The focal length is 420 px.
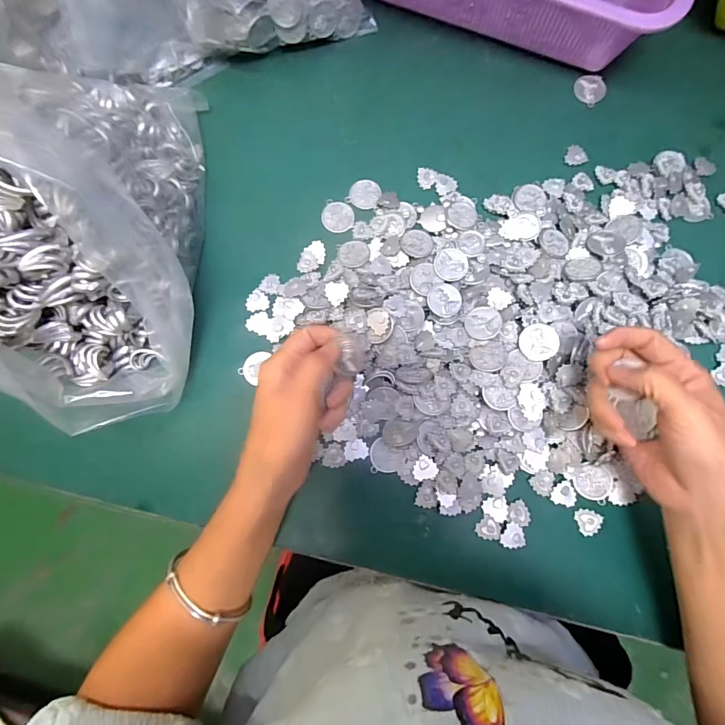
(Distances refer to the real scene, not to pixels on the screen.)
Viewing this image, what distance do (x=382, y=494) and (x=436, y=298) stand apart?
0.551 feet

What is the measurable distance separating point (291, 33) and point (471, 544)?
0.48 metres

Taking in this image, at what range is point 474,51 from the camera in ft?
1.39

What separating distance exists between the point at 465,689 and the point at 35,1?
60.3cm

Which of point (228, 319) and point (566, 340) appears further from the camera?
point (228, 319)

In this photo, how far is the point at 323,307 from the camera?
0.36 meters

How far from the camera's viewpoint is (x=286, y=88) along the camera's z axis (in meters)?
0.42

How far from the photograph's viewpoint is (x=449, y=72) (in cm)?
41.8

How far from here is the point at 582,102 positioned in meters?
0.41

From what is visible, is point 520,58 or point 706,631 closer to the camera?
point 706,631

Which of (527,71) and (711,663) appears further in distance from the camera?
(527,71)

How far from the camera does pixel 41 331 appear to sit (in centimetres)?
31.2

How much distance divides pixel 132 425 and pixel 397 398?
230 mm

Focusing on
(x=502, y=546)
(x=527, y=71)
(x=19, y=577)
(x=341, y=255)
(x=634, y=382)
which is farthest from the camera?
(x=19, y=577)

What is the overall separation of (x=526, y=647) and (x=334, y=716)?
0.16 meters

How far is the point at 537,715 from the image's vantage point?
18.3cm

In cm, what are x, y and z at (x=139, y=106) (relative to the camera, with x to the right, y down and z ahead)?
(-19.8, -22.8, 37.8)

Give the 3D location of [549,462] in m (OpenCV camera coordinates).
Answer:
(0.150, 0.081, 0.343)

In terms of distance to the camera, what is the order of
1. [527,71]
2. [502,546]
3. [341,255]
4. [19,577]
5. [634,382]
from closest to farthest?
[634,382]
[502,546]
[341,255]
[527,71]
[19,577]

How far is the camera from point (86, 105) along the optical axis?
1.129ft

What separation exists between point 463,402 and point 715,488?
0.16 m

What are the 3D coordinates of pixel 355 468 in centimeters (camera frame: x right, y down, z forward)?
(-0.6, 8.6, 34.7)

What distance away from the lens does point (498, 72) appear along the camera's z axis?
419mm
